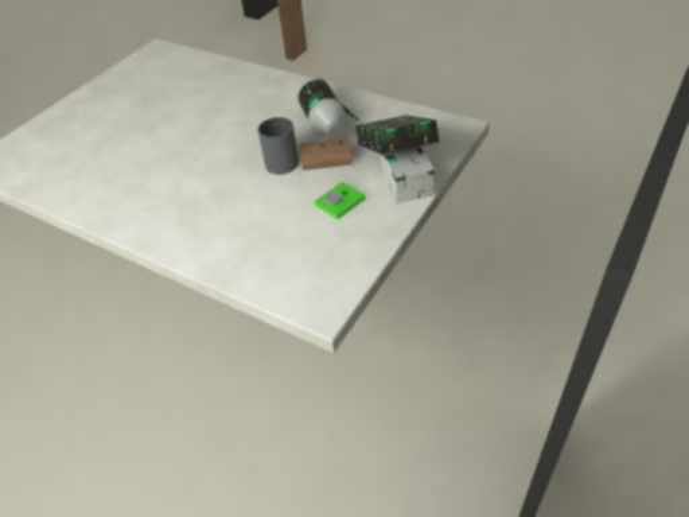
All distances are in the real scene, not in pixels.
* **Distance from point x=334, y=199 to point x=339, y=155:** 4.5 in
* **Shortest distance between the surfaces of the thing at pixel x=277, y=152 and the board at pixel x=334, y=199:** 3.8 in
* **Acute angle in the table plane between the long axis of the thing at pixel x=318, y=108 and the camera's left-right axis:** 72 deg
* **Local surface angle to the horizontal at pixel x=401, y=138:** 61 deg
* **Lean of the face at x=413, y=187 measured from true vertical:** 0 deg
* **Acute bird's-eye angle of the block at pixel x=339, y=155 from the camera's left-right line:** 6 deg
